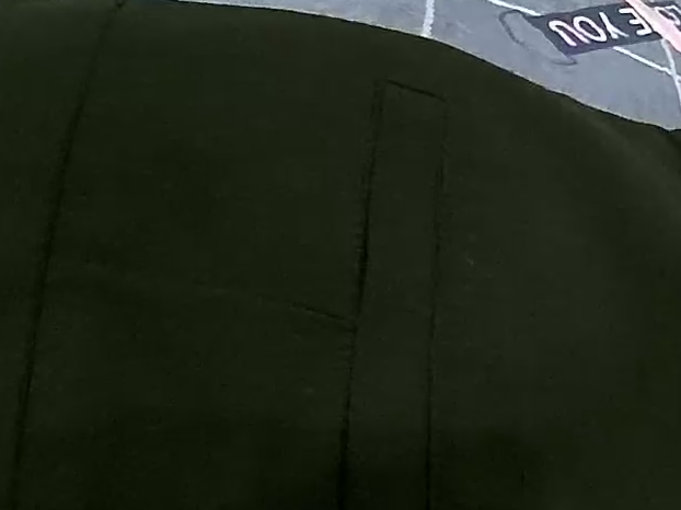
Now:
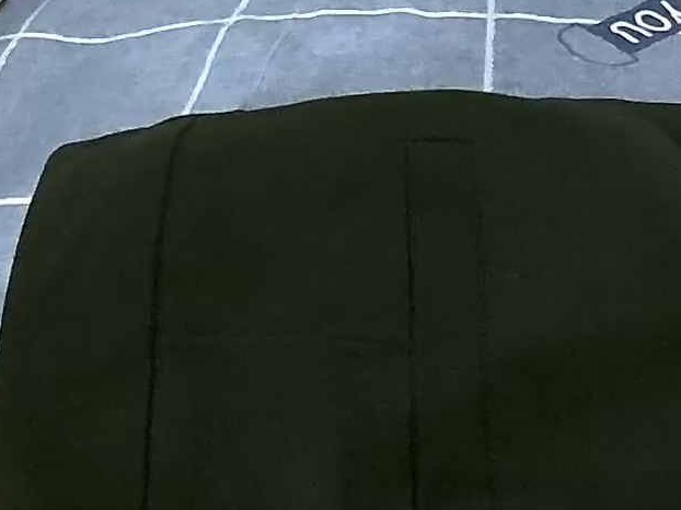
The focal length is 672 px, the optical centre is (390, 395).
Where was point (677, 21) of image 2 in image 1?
[612, 35]
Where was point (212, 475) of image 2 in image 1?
[105, 449]
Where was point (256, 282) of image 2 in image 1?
[186, 204]
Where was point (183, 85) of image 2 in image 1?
out of view
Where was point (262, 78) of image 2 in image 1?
out of view
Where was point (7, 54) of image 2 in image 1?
out of view
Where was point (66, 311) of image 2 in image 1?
out of view
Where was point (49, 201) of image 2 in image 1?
out of view
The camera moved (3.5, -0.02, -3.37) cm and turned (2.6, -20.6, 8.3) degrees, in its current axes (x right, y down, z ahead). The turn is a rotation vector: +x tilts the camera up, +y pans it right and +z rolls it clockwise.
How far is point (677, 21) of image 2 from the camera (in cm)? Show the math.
Same point in image 1: (612, 35)
Lens distortion: too large to triangulate
Depth by eye ~ 26.6 cm
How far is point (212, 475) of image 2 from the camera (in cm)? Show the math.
Same point in image 1: (105, 449)
Lens distortion: too large to triangulate
Depth by eye ~ 14.9 cm
